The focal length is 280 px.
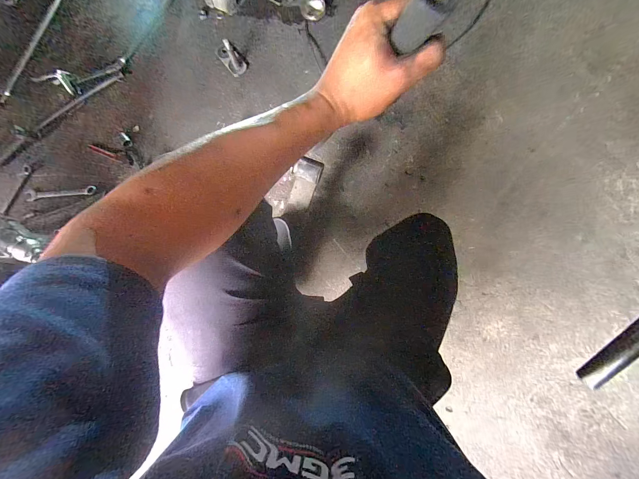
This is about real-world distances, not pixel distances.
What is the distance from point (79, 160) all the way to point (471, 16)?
55.07 inches

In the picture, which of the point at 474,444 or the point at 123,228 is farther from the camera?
the point at 474,444

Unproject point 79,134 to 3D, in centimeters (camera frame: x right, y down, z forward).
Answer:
(-81.0, -35.4, 93.7)

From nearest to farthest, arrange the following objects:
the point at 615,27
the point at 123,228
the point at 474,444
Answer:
the point at 123,228
the point at 474,444
the point at 615,27

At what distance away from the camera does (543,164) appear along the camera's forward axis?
0.85 m

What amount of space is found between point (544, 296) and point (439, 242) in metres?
0.49

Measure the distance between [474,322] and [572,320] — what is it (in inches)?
11.02

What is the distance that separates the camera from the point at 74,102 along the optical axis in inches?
35.33

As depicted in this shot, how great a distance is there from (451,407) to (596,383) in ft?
2.04

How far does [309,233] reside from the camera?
2.697ft

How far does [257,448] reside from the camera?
160mm

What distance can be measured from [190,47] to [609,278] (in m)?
1.49

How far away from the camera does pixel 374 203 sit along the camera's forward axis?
2.856 ft

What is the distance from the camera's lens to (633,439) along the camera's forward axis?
30.87 inches

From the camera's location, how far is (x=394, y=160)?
874mm

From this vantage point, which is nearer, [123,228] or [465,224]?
[123,228]

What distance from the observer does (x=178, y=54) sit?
36.56 inches

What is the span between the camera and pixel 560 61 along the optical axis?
34.81 inches

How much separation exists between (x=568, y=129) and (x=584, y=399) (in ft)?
2.65

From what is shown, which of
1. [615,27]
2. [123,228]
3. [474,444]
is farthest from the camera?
[615,27]

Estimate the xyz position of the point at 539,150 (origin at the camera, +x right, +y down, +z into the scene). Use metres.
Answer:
(0.677, -0.274, 0.853)

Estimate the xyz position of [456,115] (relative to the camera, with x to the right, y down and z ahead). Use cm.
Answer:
(43.1, -39.0, 87.2)
